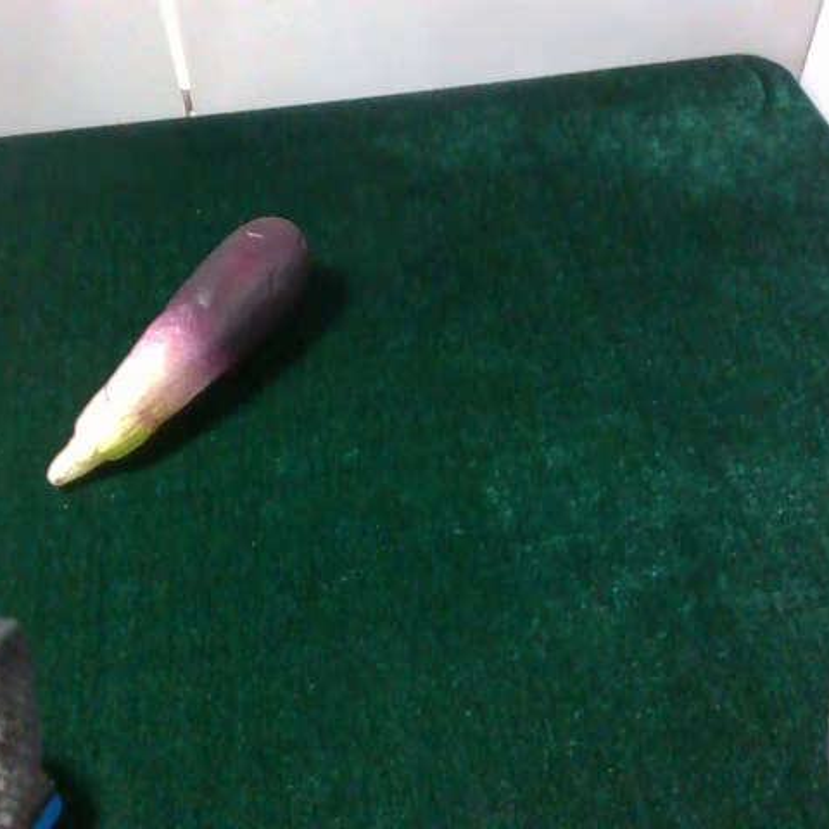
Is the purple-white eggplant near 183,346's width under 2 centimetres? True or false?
False.
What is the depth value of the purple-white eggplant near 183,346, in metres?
0.480
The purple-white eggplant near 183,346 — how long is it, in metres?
0.165
